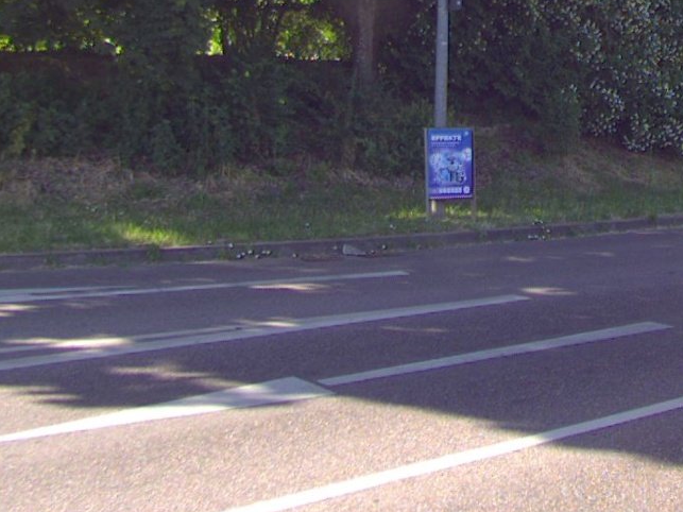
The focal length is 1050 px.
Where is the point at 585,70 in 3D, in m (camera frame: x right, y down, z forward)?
(4.67, -3.39, 19.58)

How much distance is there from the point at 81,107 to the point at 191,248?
13.5ft

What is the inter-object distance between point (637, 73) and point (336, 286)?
1217 centimetres

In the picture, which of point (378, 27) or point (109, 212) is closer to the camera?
point (109, 212)

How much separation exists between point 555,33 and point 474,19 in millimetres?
1780

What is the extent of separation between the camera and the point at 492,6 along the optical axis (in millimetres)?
19205

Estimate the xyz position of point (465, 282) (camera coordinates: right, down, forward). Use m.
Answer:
(1.12, 0.23, 9.41)

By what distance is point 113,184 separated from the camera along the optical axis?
45.8 ft

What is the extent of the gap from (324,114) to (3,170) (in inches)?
220

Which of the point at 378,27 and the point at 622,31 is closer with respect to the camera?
the point at 378,27

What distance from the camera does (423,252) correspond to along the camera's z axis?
461 inches

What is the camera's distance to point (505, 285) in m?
9.29

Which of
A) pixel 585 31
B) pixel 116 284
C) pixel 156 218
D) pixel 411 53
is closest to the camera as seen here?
pixel 116 284

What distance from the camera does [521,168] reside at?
17134 millimetres

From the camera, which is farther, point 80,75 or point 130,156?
point 80,75

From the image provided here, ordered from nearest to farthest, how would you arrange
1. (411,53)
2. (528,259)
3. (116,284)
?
(116,284), (528,259), (411,53)

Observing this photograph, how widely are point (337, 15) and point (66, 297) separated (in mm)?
9777

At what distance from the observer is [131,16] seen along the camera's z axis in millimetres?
13324

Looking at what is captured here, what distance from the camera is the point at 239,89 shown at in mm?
15239

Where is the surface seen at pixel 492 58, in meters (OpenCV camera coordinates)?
(2.78, -3.48, 19.02)

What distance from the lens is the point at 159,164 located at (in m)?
14.4

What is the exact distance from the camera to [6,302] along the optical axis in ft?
28.7

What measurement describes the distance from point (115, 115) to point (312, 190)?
289 centimetres
